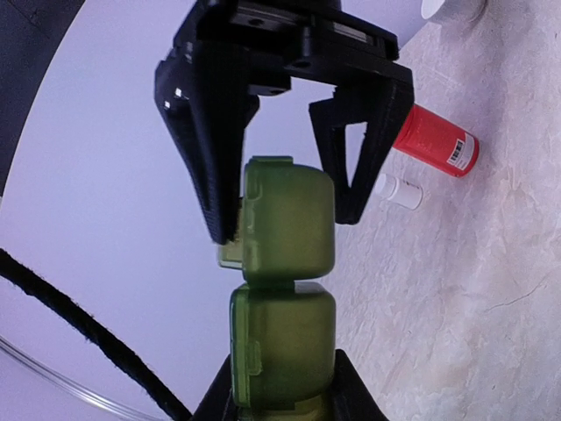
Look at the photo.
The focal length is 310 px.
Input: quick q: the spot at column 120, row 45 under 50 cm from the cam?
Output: no
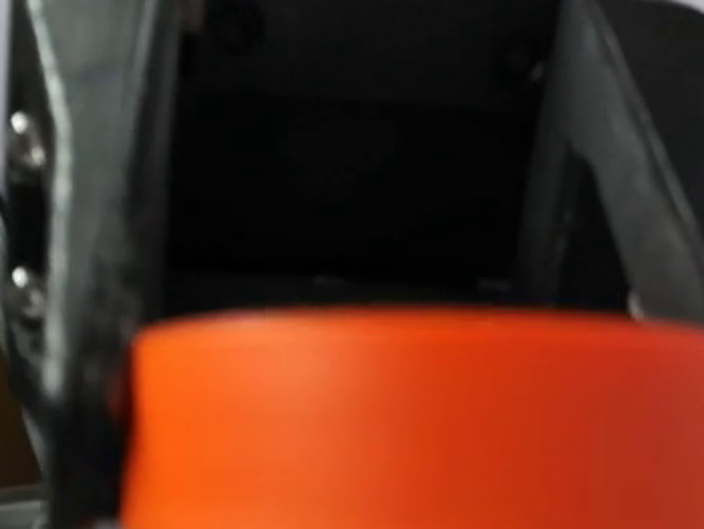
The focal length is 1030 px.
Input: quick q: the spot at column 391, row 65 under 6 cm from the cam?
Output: no
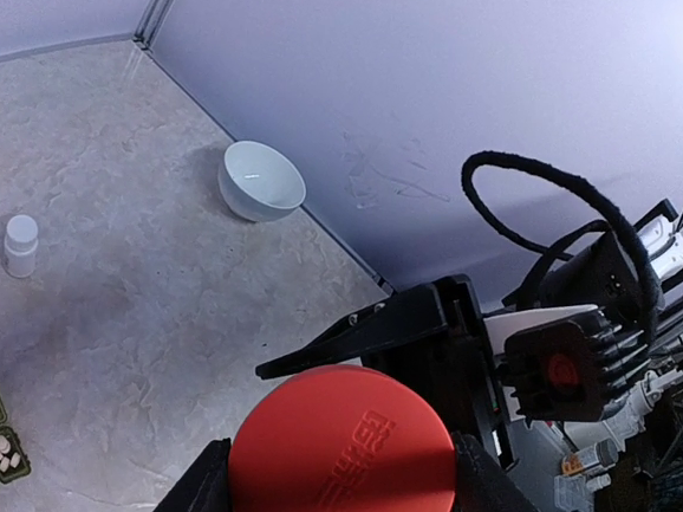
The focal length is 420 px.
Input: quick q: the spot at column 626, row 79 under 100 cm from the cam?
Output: yes
